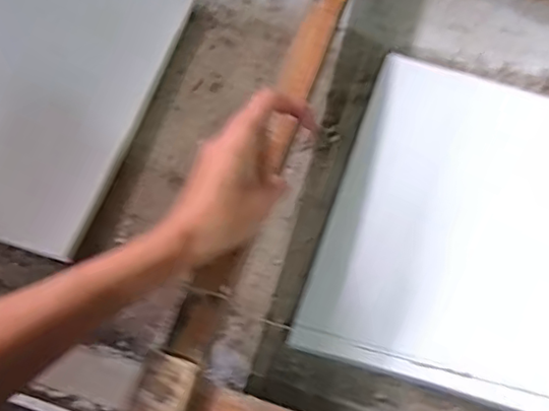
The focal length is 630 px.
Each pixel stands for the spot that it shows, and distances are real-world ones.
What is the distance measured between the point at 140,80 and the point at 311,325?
0.253 m

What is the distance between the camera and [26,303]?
0.350 metres

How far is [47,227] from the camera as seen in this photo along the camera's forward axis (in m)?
0.505

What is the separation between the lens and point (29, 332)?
0.343 metres

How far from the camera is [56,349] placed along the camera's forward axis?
1.189 ft

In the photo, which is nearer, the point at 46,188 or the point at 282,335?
the point at 282,335

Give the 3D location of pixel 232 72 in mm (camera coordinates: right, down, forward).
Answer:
(-36, -119, 575)

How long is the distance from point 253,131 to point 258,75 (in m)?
0.174

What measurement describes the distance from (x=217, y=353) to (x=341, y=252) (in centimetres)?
12.2

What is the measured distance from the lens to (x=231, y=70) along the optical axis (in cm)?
57.5

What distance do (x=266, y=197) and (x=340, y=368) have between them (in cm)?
14.9

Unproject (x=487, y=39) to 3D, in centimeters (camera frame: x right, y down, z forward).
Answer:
(20.1, -15.6, 58.4)

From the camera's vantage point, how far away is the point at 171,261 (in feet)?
1.245

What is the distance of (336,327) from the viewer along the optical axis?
1.519 ft

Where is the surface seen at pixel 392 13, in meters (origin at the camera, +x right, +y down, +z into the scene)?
(0.112, -0.180, 0.591)

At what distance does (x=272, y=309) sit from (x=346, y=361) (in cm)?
6.9

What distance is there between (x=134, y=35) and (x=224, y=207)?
237mm

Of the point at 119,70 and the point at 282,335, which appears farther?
the point at 119,70

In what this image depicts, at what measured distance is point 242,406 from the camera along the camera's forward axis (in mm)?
378

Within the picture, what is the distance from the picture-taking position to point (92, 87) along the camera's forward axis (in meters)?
0.546
